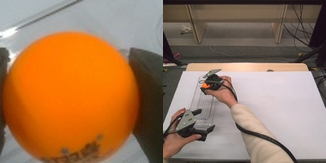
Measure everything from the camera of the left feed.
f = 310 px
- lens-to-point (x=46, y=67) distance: 8.2 centimetres.
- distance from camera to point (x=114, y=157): 19.5 centimetres.
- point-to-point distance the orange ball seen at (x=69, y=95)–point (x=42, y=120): 0.9 centimetres.
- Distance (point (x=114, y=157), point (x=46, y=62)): 12.6 centimetres.
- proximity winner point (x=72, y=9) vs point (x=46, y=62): Point (x=46, y=62).
